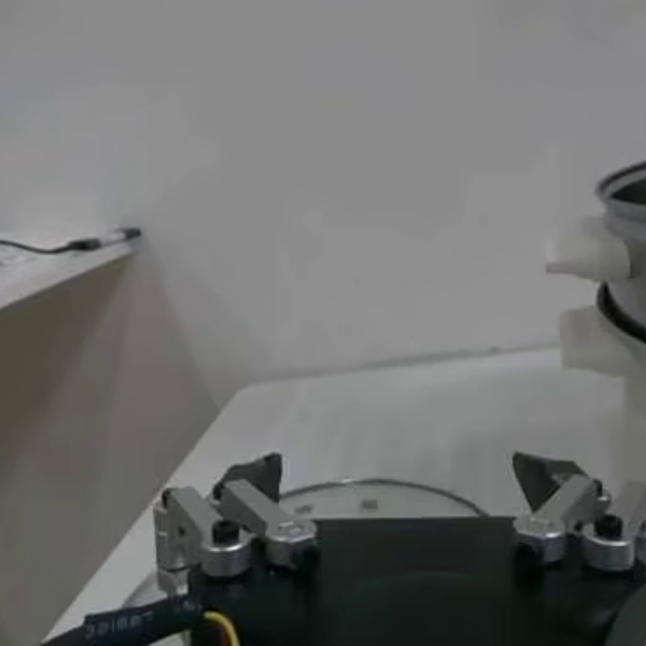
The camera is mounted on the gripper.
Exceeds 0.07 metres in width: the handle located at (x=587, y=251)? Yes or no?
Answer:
no
